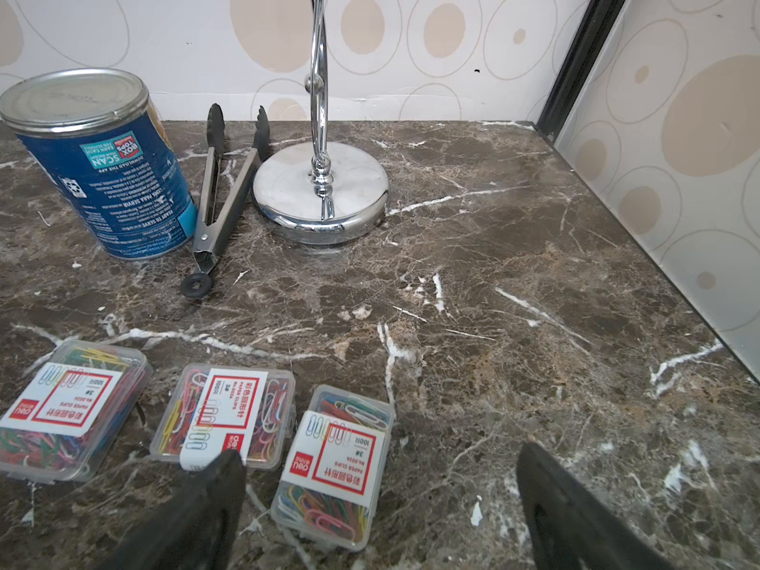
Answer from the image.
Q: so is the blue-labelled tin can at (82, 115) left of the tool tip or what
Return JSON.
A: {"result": true}
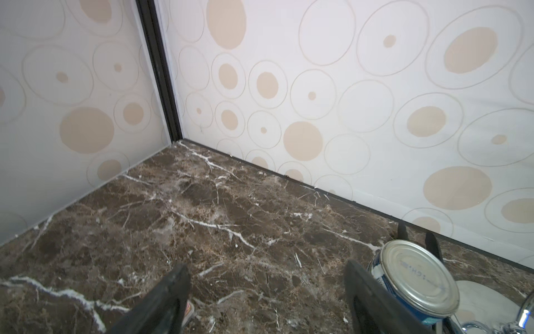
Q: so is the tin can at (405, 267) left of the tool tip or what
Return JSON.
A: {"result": false}
